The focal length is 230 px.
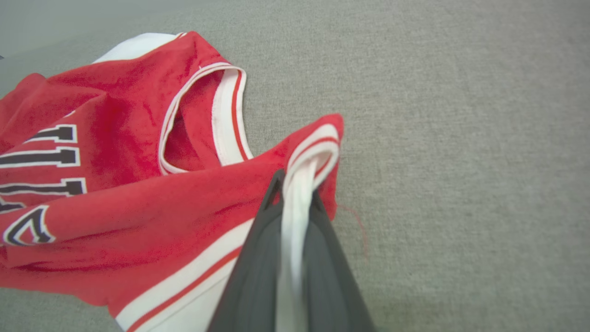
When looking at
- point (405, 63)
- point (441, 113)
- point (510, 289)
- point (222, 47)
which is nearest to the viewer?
point (510, 289)

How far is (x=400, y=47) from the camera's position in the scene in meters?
0.170

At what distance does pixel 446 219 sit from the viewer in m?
0.119

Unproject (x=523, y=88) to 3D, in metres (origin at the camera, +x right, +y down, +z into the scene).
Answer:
(0.151, -0.049, 0.141)

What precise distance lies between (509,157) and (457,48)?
89 millimetres

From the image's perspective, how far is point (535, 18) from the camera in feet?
0.539

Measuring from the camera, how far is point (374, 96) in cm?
15.5

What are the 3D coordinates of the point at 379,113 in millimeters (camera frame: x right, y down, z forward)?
(56, -33, 150)

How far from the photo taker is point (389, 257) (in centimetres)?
11.7

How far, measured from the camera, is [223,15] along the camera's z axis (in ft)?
0.774

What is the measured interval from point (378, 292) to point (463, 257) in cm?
4.6

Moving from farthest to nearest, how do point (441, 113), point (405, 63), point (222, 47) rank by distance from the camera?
point (222, 47), point (405, 63), point (441, 113)

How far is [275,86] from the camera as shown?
0.173m

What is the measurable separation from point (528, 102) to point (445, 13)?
0.323 ft

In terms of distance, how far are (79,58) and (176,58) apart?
183 mm

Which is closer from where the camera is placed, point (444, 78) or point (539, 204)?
point (539, 204)

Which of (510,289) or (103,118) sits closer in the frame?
(510,289)

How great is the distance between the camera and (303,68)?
177 millimetres

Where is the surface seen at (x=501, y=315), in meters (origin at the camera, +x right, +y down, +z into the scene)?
(0.098, 0.072, 0.101)

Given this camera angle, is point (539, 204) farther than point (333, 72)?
No

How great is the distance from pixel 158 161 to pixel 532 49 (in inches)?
10.85

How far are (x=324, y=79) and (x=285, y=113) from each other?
0.040m

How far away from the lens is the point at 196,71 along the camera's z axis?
0.177 meters
